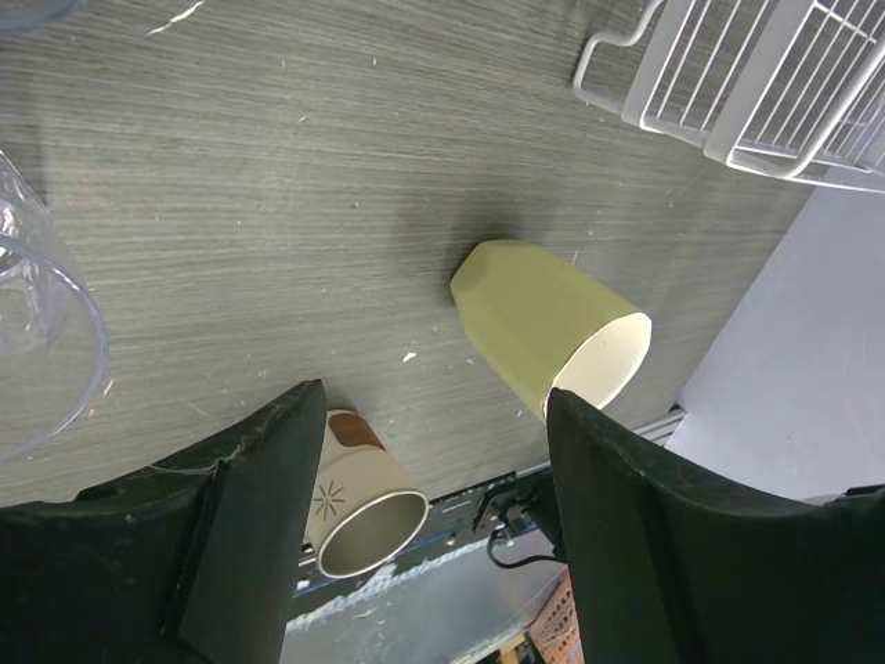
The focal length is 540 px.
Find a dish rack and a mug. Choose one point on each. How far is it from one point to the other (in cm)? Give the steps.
Dish rack: pixel (729, 61), depth: about 38.8 cm
Mug: pixel (376, 526), depth: about 36.8 cm
Gap across the image: about 41.6 cm
Depth gap = 38.8 - 36.8 = 2.0 cm
Straight-line distance = sqrt(gap across the image^2 + depth gap^2) = sqrt(41.6^2 + 2.0^2) = 41.6 cm
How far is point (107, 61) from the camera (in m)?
0.192
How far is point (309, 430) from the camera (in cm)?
13.1
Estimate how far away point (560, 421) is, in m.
0.132
